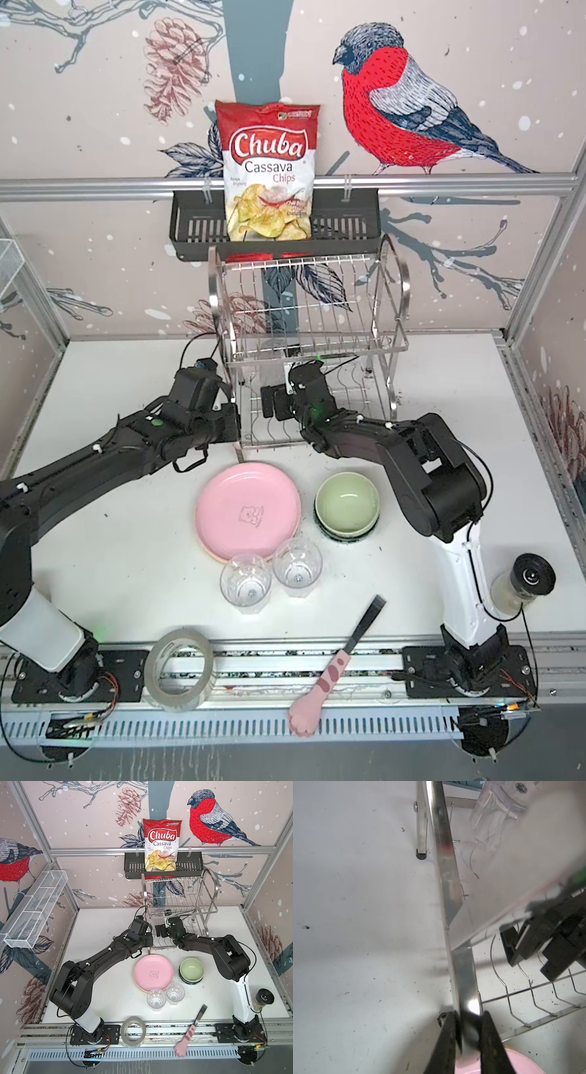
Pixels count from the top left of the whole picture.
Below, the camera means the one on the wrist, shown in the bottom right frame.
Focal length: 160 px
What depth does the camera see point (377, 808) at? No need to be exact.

~11 in

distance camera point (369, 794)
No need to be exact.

~11 in

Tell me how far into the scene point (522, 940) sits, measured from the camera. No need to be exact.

~5 in

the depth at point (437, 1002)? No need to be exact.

~9 in

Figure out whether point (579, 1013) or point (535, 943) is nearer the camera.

point (535, 943)

